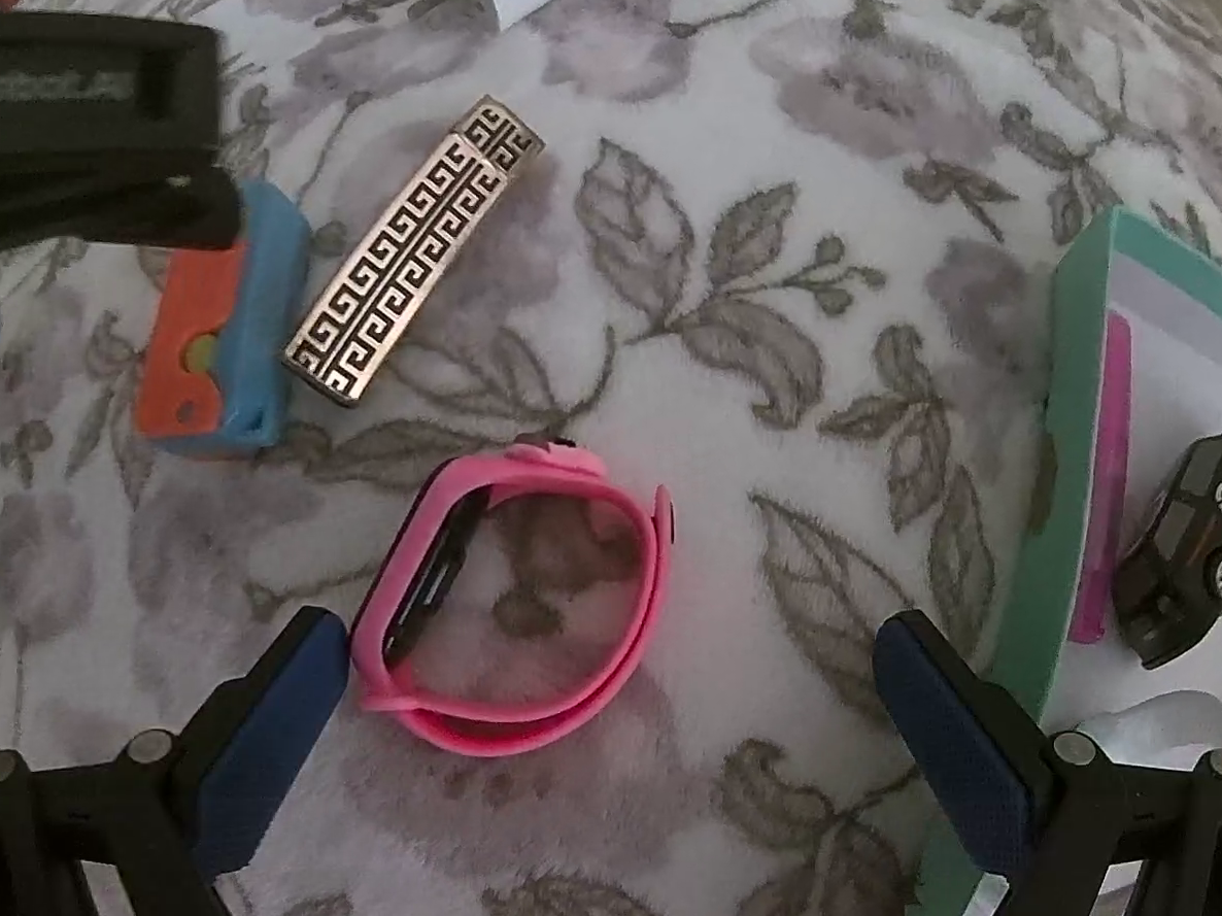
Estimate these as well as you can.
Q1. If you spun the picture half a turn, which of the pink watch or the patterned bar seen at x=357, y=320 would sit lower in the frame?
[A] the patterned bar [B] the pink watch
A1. [A] the patterned bar

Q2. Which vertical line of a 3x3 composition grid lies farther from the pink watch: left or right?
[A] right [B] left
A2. [A] right

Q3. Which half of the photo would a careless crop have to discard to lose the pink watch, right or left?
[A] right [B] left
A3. [B] left

